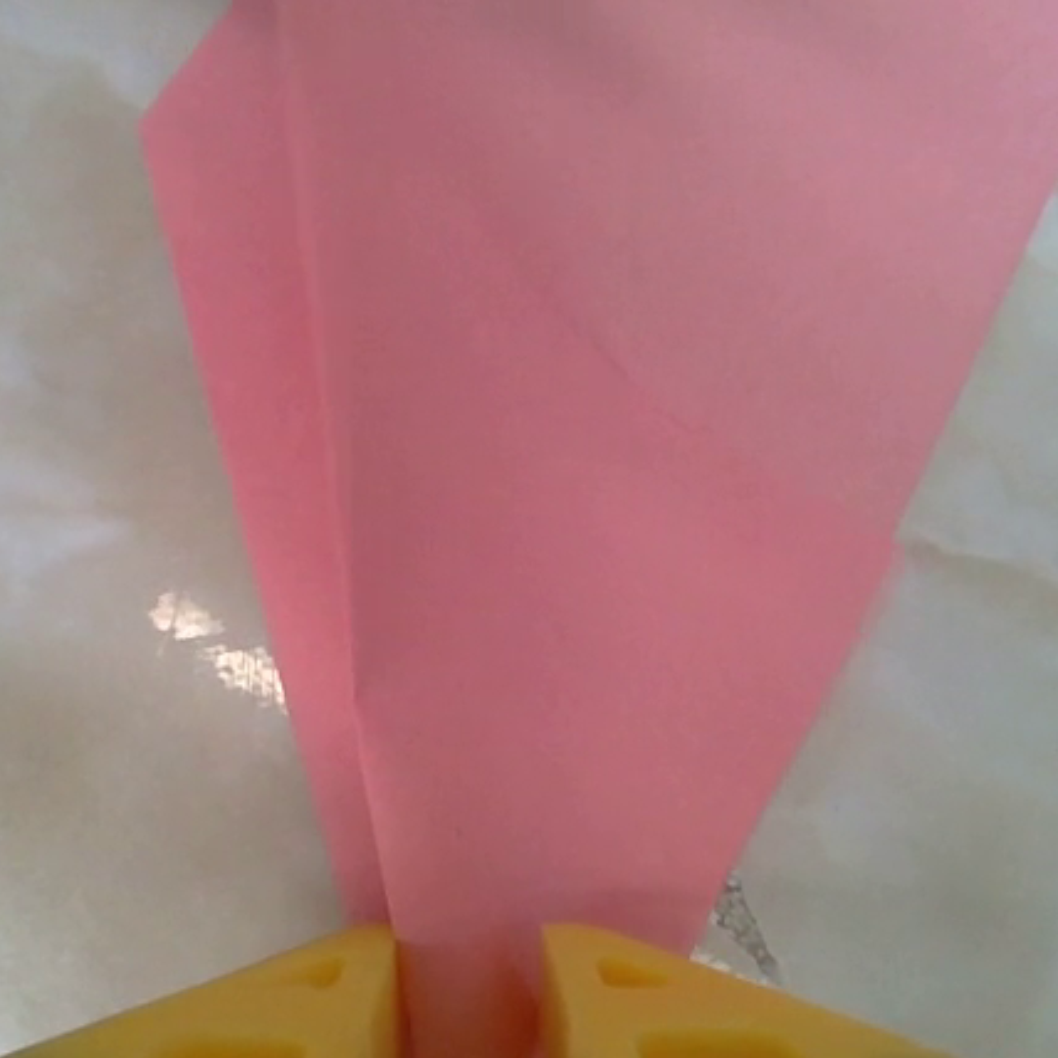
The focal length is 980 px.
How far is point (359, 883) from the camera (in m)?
0.097
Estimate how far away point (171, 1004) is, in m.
0.073
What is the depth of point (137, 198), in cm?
10.7
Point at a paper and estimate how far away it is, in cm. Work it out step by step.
Position in the image: (587, 302)
Endpoints: (194, 334), (859, 626)
Size in the image = sqrt((859 - 194)^2 + (626 - 334)^2) = 726 px
True size ≈ 7.8 cm
Distance = focal length * true size / size in the image = 980 * 7.8 / 726 = 10.5 cm
